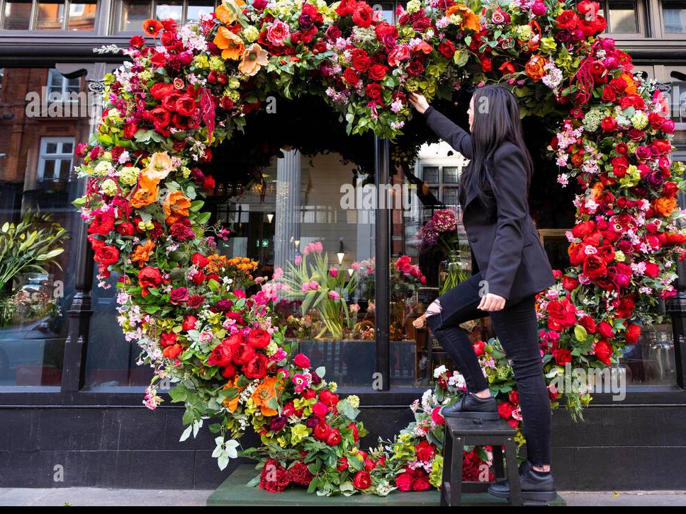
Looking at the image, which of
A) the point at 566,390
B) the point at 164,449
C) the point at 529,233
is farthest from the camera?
the point at 164,449

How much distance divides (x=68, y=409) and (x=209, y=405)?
2016mm

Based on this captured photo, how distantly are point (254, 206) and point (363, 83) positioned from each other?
217 cm

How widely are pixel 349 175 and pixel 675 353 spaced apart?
336 cm

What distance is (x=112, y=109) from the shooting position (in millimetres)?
3452

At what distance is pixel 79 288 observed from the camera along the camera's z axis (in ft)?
15.8

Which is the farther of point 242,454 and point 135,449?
point 135,449

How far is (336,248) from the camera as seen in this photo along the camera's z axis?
5.05m

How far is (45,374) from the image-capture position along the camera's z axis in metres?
4.76

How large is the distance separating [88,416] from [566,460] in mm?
3928

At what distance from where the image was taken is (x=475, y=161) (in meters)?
2.85

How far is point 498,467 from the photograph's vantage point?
3092mm

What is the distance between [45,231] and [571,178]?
16.8 feet

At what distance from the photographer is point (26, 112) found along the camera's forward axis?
17.1ft

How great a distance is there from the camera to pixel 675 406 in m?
4.30

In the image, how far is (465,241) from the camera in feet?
16.3

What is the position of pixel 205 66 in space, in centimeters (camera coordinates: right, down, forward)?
(-86, -121, 337)

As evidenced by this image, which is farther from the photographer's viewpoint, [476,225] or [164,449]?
[164,449]

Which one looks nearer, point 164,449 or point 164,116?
point 164,116

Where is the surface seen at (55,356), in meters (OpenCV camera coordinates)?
(-2.47, 0.85, 4.81)

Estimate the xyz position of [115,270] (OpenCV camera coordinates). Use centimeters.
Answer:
(-137, 8, 333)

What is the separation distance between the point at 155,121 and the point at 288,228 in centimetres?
205

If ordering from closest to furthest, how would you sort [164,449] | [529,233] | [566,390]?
[529,233]
[566,390]
[164,449]
